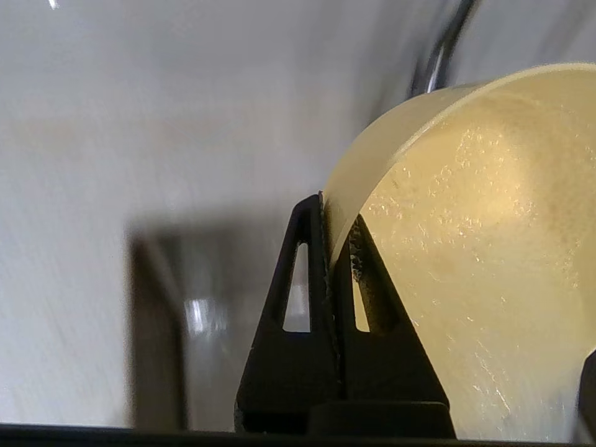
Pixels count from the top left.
| the spot at pixel (53, 272) depth estimate | 351 mm |
| greater camera distance (the spot at pixel (456, 251), the spot at pixel (68, 222)) | the spot at pixel (68, 222) |
| the spot at pixel (357, 99) camera depth | 455 mm |
| farther of the spot at pixel (323, 48) and the spot at pixel (429, 23) | the spot at pixel (323, 48) |
| the spot at pixel (89, 160) depth estimate | 402 mm |
